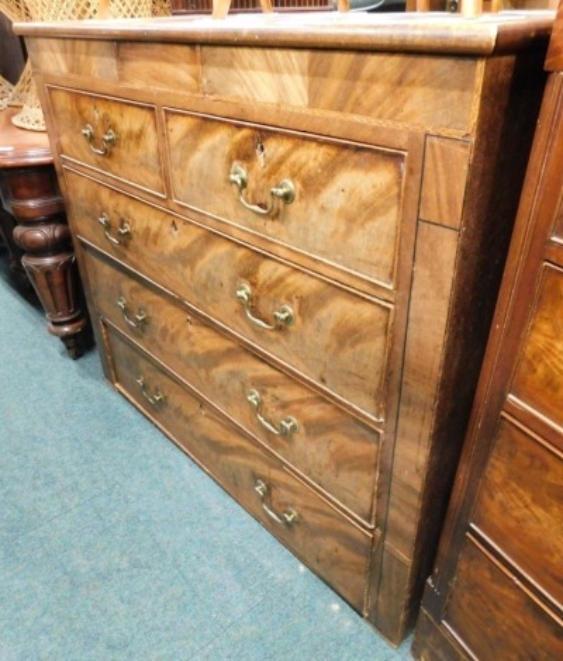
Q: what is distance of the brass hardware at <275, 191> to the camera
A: 138 centimeters, roughly.
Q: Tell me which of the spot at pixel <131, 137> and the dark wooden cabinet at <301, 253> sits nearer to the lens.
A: The dark wooden cabinet at <301, 253> is closer to the camera.
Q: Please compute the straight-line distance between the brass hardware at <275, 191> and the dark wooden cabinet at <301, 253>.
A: Roughly 11 centimeters.
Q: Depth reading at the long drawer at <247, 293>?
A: Estimated at 156 centimeters.
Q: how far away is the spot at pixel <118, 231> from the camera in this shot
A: About 193 centimeters from the camera.
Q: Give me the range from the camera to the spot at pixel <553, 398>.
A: 119 centimeters.
